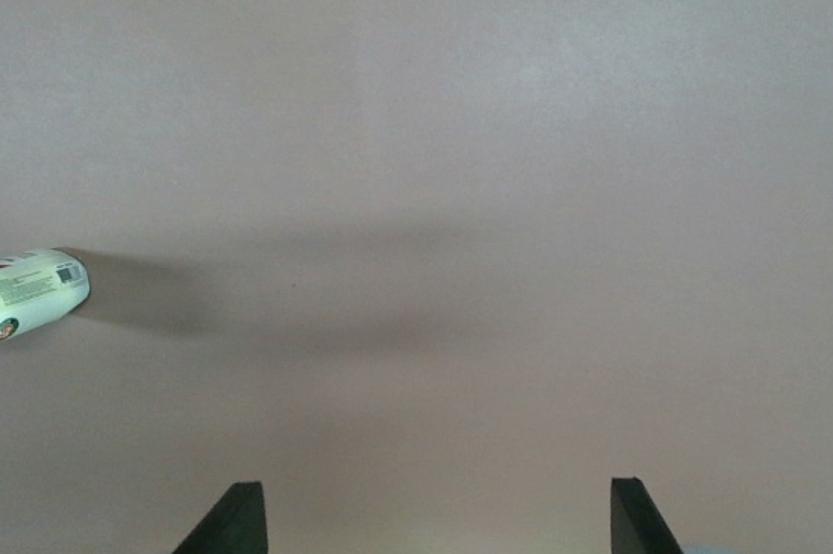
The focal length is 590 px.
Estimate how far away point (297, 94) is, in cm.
57.3
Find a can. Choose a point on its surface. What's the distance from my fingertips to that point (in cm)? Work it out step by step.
Where the fingertips would meet: at (439, 489), depth ~ 16.4 cm
Can: at (38, 285), depth ~ 55.0 cm
Ahead = object depth - fingertip depth = 55.0 - 16.4 = 38.6 cm
Right of the fingertips ~ -40.6 cm
Down from the fingertips ~ -5.1 cm
Distance = sqrt(ahead**2 + right**2 + down**2) = sqrt(38.6**2 + (-40.6)**2 + (-5.1)**2) = 56.3 cm
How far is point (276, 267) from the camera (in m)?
0.61
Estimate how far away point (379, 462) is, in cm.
66.8
